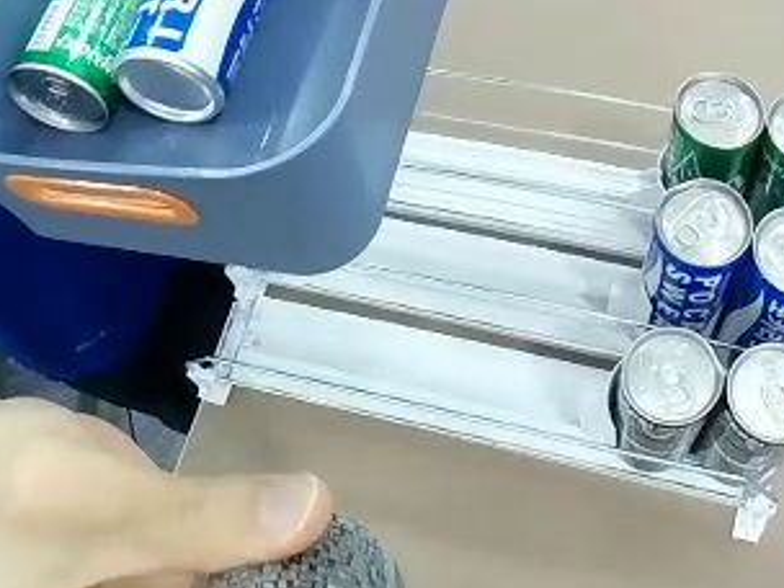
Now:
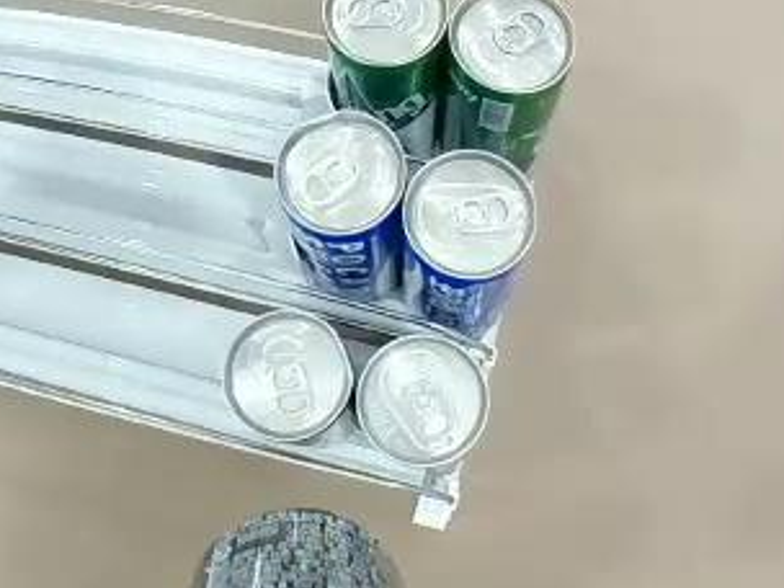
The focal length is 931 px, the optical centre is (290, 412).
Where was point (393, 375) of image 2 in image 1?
[753, 372]
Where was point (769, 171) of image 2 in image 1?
out of view
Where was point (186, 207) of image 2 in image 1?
[531, 282]
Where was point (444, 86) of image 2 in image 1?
[755, 172]
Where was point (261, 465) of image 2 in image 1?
[603, 492]
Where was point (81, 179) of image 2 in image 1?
[437, 258]
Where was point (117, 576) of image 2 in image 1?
out of view
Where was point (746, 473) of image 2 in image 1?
out of view
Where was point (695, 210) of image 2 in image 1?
out of view
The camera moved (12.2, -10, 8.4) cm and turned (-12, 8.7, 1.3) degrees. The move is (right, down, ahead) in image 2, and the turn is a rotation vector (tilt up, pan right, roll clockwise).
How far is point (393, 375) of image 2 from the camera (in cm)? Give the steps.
Same point in image 1: (753, 372)
Lens distortion: too large to triangulate
Depth by eye ≈ 35.9 cm
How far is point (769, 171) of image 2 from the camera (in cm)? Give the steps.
Same point in image 1: out of view, so can't triangulate
Depth by eye ≈ 46.9 cm
